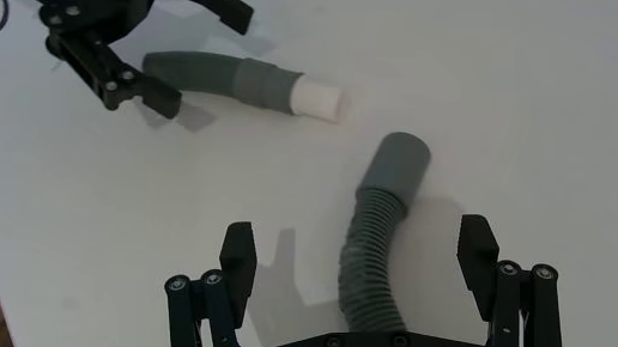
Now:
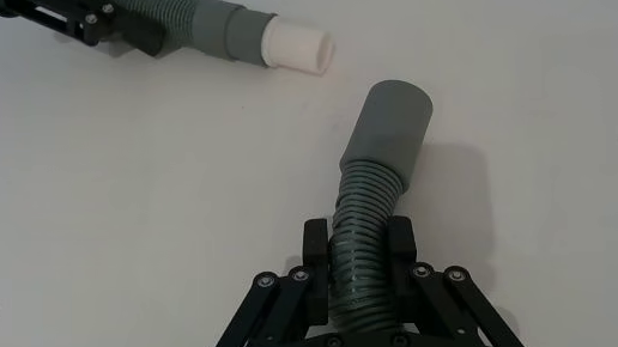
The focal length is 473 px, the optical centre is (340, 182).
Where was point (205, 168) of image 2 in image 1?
[234, 190]
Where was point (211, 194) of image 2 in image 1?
[239, 211]
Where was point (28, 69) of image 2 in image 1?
[86, 108]
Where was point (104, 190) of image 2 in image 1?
[153, 206]
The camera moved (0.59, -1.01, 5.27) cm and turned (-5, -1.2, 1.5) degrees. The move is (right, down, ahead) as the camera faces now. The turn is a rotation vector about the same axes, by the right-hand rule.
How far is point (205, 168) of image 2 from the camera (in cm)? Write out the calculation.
Match in image 1: (234, 190)
Lens distortion: small
With the camera's turn undone = (234, 190) rotated by (5, 1.2, -1.5) degrees = (244, 151)
Disparity in x = 244 - 205 = 39 px
Pixels from centre = 244 - 340 = -96 px
Depth = (focal length * move right - pixels from centre * move ahead) / disparity = (473 * 0.59 - (-96) * 5.27) / 39 = (279.07 - (-505.92)) / 39 = 784.99 / 39 = 20.1 cm
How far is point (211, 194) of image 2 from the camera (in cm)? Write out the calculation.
Match in image 1: (239, 211)
Lens distortion: small
With the camera's turn undone = (239, 211) rotated by (5, 1.2, -1.5) degrees = (250, 172)
Disparity in x = 250 - 211 = 39 px
Pixels from centre = 250 - 340 = -90 px
Depth = (focal length * move right - pixels from centre * move ahead) / disparity = (473 * 0.59 - (-90) * 5.27) / 39 = (279.07 - (-474.3)) / 39 = 753.37 / 39 = 19.3 cm
